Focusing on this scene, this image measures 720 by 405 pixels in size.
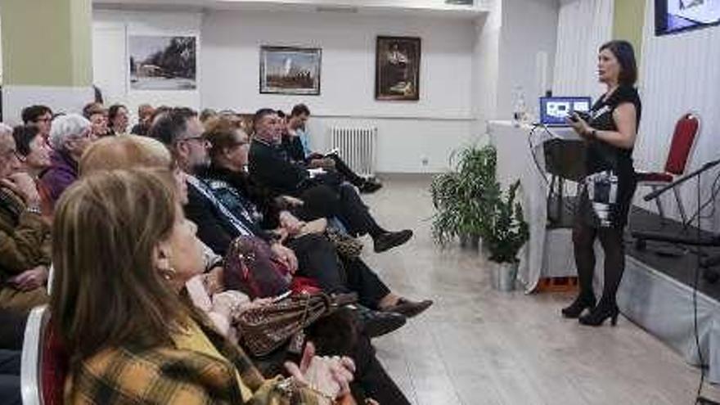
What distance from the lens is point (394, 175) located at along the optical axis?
35.5ft

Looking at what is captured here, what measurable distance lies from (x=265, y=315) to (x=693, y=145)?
4269 millimetres

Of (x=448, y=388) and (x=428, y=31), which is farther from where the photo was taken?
(x=428, y=31)

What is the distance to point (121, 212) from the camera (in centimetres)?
119

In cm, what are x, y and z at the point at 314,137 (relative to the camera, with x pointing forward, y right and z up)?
(1071, -66, 93)

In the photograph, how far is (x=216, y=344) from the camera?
1.47m

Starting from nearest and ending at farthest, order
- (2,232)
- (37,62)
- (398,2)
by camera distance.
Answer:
(2,232)
(37,62)
(398,2)

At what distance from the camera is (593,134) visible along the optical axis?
12.6 ft

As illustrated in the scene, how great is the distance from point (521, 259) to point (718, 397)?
1739 mm

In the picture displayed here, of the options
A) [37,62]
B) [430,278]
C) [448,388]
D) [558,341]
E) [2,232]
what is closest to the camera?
[2,232]

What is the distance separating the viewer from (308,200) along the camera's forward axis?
479cm

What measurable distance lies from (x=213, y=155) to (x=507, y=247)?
6.68 feet

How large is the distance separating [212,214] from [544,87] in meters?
4.56

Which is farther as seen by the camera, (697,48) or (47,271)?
(697,48)

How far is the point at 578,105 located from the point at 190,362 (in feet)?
12.5

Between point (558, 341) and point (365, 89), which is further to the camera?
point (365, 89)

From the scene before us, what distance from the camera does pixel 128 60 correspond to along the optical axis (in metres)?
10.2

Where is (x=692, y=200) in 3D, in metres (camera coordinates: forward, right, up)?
(5.73, 2.57, 0.01)

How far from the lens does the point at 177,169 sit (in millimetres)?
2510

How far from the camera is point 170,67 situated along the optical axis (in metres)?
10.2

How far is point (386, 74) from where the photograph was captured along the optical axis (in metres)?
10.6

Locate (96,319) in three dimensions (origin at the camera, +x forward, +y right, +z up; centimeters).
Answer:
(117, -42, -19)

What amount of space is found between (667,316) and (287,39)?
779cm
